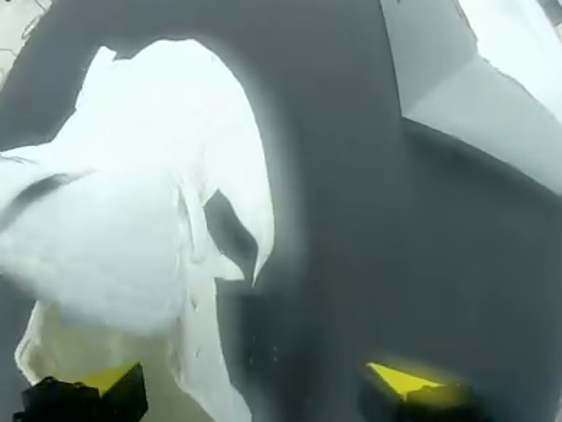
Q1. How far is the surface at 429,203 to the surface at 318,32? (in inches)
A1. Between the surface at 429,203 and the surface at 318,32, the distance is 7.0 inches.

Q2. Which is farther out, the surface at 353,311 or the surface at 318,32?
A2. Between the surface at 353,311 and the surface at 318,32, the greater distance from the camera belongs to the surface at 318,32.

Q3. Estimate how far the surface at 288,185 lies from the surface at 360,347 in the physical scene. (in inches)
A3. The surface at 288,185 lies at a distance from the surface at 360,347 of about 4.8 inches.

Q4. Please tell me the depth of the surface at 250,97 as seen from the camera. (in inches)
A4. The range from the camera to the surface at 250,97 is 8.5 inches.

Q5. Tell me the distance from the camera to the surface at 360,347. (in inches)
A5. The surface at 360,347 is at a depth of 7.5 inches.

Q6. camera to the surface at 288,185 distance pls
(in inches)
A6. The camera is separated from the surface at 288,185 by 8.1 inches.

Q7. If you measured straight from the surface at 353,311 to the surface at 250,97 with a ruler, what would you get? (in inches)
A7. Going straight from the surface at 353,311 to the surface at 250,97 covers 6.6 inches.

